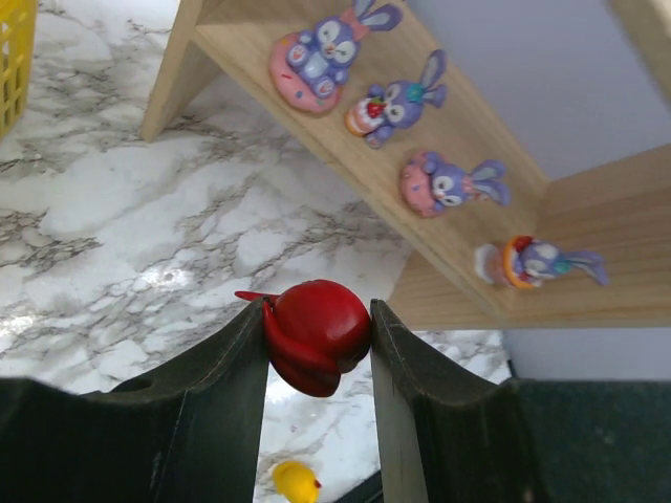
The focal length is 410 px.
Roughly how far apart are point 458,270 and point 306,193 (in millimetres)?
257

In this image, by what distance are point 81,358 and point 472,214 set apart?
410mm

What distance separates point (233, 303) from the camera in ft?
1.591

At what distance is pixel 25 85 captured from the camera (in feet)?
1.172

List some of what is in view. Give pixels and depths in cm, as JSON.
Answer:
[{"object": "red toy", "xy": [315, 341], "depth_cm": 12.1}, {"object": "shelf", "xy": [236, 36], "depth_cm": 29.8}, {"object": "table", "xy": [126, 199], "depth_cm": 44.0}]

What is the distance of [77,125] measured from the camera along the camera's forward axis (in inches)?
16.76

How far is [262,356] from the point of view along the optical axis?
120mm

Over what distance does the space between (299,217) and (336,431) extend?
11.19 inches

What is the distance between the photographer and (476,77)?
2.287 feet

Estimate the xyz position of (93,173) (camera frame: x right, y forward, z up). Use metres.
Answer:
(-0.257, 0.427, 0.087)

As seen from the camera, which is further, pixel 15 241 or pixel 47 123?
pixel 47 123

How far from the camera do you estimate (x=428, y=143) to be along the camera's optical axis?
0.391 metres

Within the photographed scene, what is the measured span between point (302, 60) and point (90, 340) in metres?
0.333

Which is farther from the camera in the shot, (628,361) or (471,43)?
(471,43)

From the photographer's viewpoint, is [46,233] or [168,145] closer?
[46,233]

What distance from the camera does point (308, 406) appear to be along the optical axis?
1.693ft

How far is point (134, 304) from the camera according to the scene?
1.408 ft

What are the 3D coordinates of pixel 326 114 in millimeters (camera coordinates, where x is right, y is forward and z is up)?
(-9, 330, 114)
